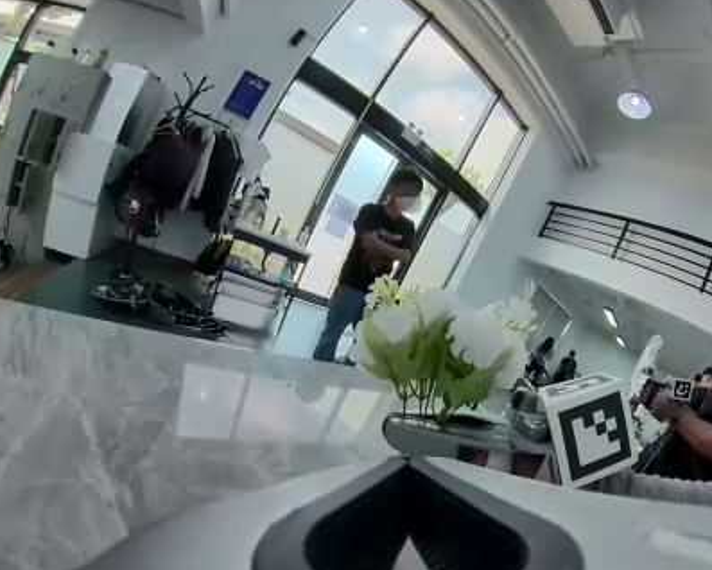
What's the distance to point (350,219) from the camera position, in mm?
~3606 mm
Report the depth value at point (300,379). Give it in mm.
~538 mm
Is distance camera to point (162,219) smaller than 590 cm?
yes
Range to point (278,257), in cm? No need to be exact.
~269 cm
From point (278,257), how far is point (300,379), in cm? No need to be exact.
~229 cm
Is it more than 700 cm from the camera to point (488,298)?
no
